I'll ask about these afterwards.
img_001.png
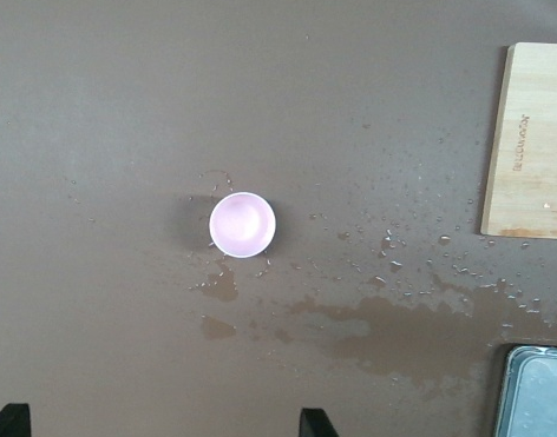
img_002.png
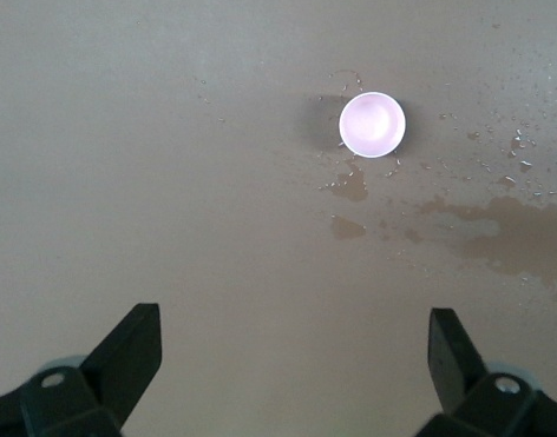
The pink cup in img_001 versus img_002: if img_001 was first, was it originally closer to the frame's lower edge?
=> yes
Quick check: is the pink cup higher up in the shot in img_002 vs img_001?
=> yes
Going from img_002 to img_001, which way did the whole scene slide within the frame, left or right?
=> left
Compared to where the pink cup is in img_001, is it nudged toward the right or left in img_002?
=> right
